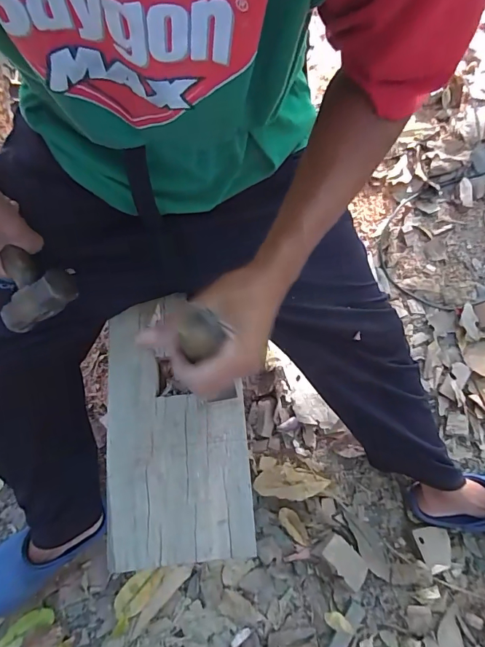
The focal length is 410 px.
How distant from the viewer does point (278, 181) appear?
502 mm

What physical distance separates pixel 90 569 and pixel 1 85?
3.705 ft

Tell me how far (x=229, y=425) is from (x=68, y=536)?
43.4 cm

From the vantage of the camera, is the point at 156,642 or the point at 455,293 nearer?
the point at 156,642

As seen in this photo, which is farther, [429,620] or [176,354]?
[429,620]

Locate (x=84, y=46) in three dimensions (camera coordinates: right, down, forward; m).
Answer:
(-0.102, -0.179, 0.264)

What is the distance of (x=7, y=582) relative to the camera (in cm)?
72.7

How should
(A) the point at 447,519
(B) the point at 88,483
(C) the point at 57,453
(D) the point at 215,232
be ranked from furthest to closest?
(A) the point at 447,519 → (B) the point at 88,483 → (C) the point at 57,453 → (D) the point at 215,232

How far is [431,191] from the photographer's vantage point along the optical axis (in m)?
1.005

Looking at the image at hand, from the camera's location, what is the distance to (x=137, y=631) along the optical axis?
0.746 m

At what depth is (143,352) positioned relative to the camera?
51.7cm

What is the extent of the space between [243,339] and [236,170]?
9.18 inches

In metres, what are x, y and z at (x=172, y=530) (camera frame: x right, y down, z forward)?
(-0.079, 0.236, 0.465)

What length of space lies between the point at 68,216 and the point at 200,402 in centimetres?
27.7

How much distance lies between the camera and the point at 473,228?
3.253 ft

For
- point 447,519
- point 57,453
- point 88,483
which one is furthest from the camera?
point 447,519

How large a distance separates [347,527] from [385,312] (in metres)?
0.458

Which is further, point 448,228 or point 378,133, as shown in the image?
point 448,228

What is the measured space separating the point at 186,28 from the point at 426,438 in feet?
2.259

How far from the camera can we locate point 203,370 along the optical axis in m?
0.320

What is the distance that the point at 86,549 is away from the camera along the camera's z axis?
0.771m

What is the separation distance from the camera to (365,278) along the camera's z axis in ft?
1.901

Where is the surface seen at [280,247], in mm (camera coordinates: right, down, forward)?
(32, -65, 351)
